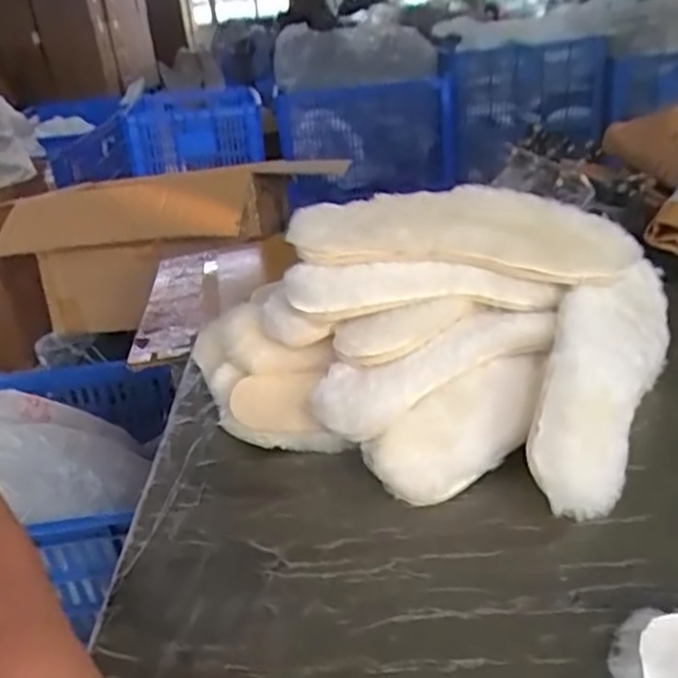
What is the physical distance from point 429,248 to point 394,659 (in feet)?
0.93

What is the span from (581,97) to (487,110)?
1.162 ft

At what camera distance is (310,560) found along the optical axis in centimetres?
42.4

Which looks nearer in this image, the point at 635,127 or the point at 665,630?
the point at 665,630

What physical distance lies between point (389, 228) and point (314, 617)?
277 millimetres

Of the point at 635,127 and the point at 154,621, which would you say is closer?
the point at 154,621

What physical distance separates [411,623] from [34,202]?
3.561 feet

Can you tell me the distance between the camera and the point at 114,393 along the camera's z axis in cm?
114.8

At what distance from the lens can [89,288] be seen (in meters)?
1.26

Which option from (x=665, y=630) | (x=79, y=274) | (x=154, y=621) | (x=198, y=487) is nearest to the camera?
(x=665, y=630)

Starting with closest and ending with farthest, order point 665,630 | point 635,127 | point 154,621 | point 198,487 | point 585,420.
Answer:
point 665,630
point 154,621
point 585,420
point 198,487
point 635,127

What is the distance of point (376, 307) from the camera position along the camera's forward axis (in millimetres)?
513

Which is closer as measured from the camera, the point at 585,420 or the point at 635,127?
the point at 585,420

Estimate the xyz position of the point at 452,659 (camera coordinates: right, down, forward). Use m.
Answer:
(0.058, 0.164, 0.357)

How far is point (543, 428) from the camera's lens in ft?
1.45

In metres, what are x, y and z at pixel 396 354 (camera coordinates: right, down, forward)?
(0.041, 0.011, 0.496)

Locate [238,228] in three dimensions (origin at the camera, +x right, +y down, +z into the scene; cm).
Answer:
(-15.9, -17.4, 109.7)

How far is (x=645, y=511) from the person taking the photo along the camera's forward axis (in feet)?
1.45

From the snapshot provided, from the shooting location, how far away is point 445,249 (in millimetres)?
516

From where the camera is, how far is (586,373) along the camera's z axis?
1.545 feet

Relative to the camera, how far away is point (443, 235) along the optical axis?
52.0 cm

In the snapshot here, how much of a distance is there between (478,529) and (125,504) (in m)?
0.52

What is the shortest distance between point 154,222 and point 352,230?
2.329 feet
